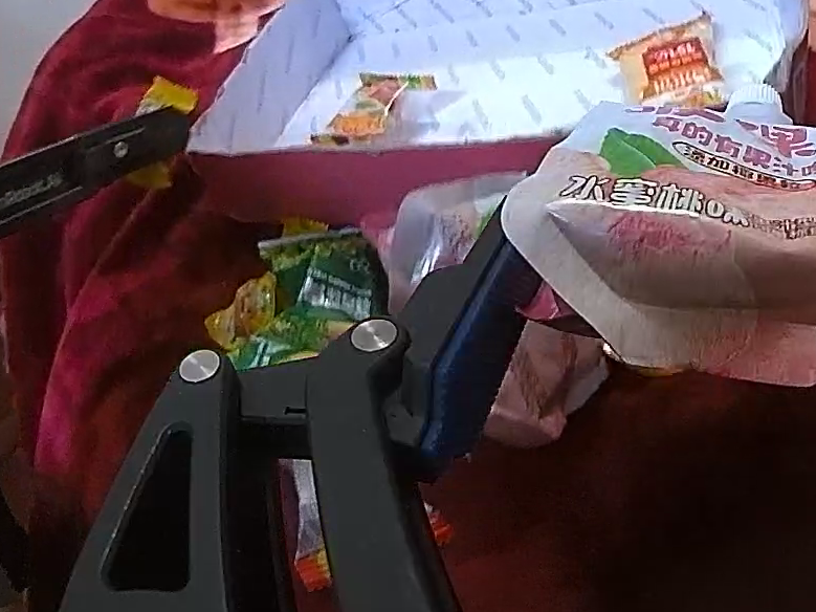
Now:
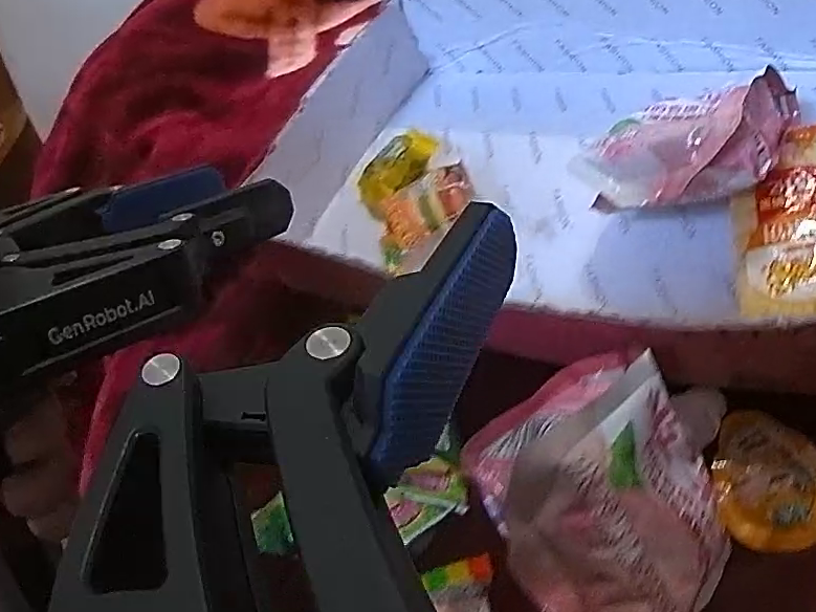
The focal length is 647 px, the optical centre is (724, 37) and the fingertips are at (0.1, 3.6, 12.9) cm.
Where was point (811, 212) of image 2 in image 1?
[691, 68]
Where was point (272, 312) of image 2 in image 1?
[224, 241]
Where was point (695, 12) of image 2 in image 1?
out of view
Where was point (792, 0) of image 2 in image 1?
out of view
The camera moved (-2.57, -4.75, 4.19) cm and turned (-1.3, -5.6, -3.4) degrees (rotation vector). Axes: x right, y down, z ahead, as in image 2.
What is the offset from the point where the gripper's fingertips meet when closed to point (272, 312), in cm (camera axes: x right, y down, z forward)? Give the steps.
Same point in image 1: (224, 241)
Lens distortion: too large to triangulate
Estimated depth ≈ 22.6 cm
Right of the camera ≈ -21.0 cm
Down from the camera ≈ 12.8 cm
Offset = (right, down, depth) - fingertips = (-21.0, 12.8, 22.6) - (0.1, 3.6, 12.9) = (-21.1, 9.2, 9.7) cm
Between the fingers? no
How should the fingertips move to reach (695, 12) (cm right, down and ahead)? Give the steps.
Same point in image 1: out of view, so can't triangulate
Estimated depth ≈ 30.3 cm
Right of the camera = (x - centre x) * depth / focal length = (695 - 724) * 30.3 / 647 = -1.4 cm
Down from the camera = (y - centre y) * depth / focal length = (12 - 37) * 30.3 / 647 = -1.2 cm
Offset = (right, down, depth) - fingertips = (-1.4, -1.2, 30.3) - (0.1, 3.6, 12.9) = (-1.5, -4.8, 17.4) cm
Between the fingers? no
